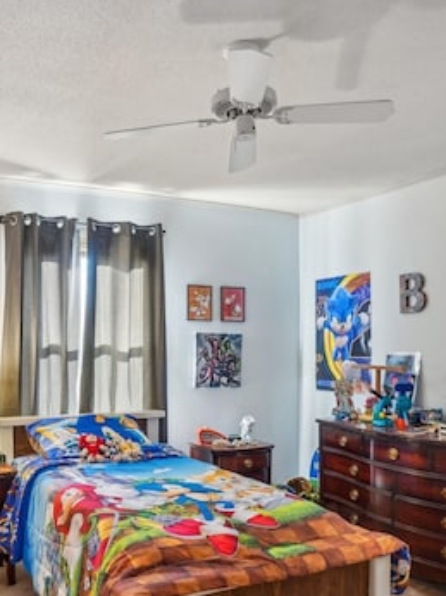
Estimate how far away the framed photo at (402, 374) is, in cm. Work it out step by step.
Edge pixels: (411, 351), (411, 404)
Physical span: about 37.5 cm
Span in pixels = 404 - 351 = 53 px
Focal length: about 570 px
Distance = focal length * physical span / span in pixels = 570 * 37.5 / 53 = 403.3 cm
